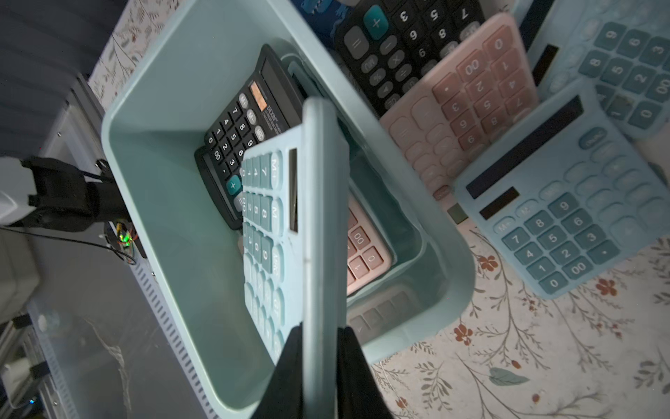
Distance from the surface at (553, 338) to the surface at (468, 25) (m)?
0.291 m.

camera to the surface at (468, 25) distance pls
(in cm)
21.6 cm.

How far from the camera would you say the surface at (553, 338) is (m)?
0.230 m.

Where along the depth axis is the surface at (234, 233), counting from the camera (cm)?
30.0 cm.

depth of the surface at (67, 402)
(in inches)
20.7 in.

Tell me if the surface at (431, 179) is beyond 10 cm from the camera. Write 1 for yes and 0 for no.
1

